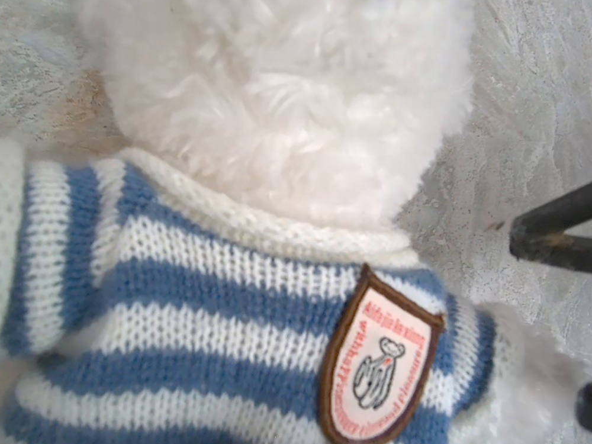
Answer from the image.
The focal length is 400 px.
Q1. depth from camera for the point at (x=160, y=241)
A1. 0.081 metres.

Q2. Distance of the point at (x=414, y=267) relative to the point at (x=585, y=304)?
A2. 0.228 metres.

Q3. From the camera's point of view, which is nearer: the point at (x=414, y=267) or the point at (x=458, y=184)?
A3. The point at (x=414, y=267).

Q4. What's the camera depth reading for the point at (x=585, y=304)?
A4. 0.266 metres.

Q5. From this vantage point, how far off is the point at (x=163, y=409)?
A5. 0.080 metres.

